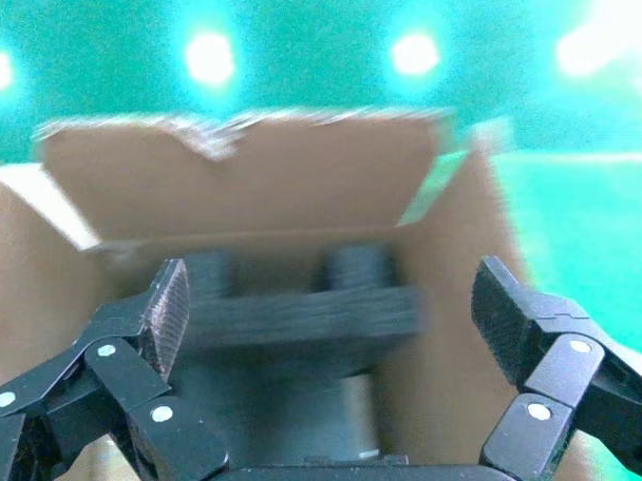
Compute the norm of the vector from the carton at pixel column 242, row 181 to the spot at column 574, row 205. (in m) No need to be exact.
about 0.38m

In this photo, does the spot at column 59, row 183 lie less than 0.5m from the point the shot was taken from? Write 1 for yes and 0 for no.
1

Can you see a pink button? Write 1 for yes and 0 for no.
0

